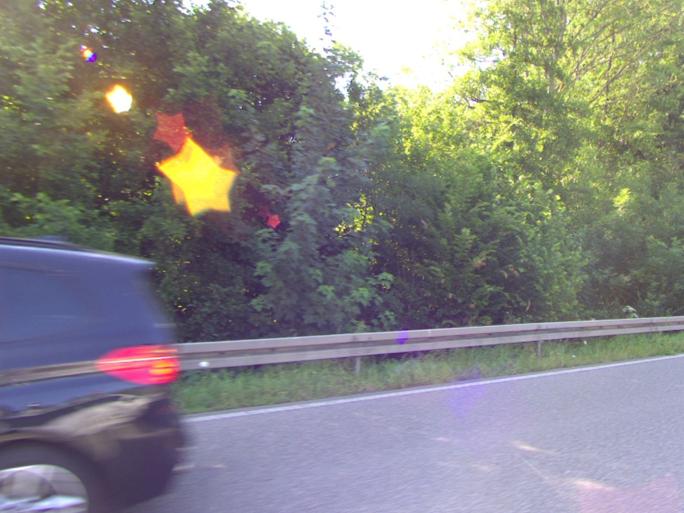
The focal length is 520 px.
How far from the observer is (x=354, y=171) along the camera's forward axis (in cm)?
826

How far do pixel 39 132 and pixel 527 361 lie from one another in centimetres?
799

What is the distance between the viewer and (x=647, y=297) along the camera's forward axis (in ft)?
48.5

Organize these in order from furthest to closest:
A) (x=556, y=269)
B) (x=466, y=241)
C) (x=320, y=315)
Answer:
1. (x=556, y=269)
2. (x=466, y=241)
3. (x=320, y=315)

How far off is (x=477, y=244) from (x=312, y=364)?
17.3ft

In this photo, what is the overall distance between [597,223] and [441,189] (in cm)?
640

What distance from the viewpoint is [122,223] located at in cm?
870

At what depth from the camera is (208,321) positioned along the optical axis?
9.62 feet

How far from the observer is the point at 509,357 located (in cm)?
872

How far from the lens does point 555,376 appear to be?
25.2 feet

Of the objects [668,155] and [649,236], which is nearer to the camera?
[649,236]

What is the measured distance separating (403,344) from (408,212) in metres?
4.09

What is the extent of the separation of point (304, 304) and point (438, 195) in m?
5.31

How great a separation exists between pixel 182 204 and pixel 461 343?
4879 mm

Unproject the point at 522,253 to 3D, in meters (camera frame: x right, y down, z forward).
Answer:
(4.26, -0.07, 12.39)

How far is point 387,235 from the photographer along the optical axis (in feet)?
36.7

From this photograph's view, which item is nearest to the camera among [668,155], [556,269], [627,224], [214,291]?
[214,291]

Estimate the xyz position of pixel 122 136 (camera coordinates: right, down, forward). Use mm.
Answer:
(-3924, -2058, 9332)

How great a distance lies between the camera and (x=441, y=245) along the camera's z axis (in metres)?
11.1

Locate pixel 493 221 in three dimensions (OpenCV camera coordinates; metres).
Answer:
(3.26, -0.73, 11.33)

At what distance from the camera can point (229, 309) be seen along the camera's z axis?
3.08m

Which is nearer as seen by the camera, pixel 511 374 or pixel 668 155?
pixel 511 374

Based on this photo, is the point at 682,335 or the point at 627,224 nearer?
the point at 682,335
